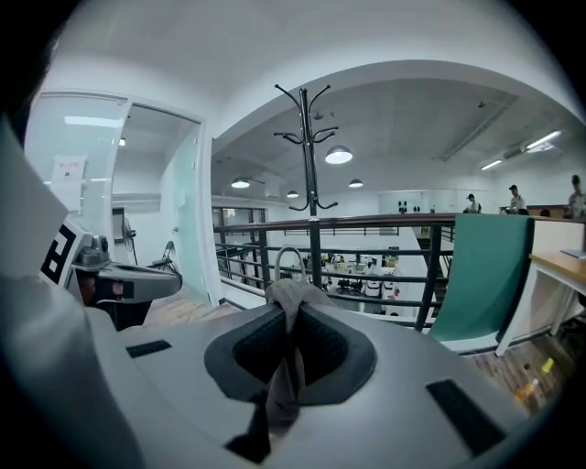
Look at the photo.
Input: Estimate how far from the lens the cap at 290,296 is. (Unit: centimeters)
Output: 9.8 centimeters
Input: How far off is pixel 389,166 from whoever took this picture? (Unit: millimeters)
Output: 4104 millimeters
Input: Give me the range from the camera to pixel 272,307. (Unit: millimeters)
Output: 91 millimeters
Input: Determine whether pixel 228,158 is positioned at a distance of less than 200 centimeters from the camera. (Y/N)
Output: N
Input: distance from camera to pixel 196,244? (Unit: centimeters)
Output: 145.1 centimeters
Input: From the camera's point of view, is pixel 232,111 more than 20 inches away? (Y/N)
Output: Y
